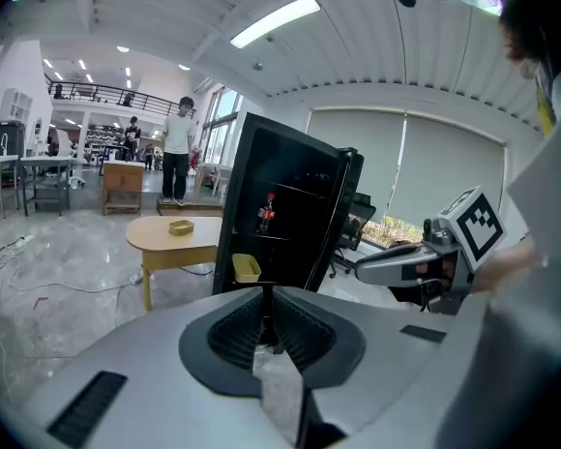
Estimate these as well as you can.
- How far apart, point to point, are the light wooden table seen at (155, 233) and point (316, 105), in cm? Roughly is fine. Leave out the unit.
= 304
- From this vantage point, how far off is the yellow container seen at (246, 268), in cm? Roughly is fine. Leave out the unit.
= 61
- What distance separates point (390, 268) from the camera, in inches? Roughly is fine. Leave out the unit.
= 6
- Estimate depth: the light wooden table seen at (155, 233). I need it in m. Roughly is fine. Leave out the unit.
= 0.68
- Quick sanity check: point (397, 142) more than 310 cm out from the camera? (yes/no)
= No.
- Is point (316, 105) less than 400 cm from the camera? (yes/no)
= Yes.
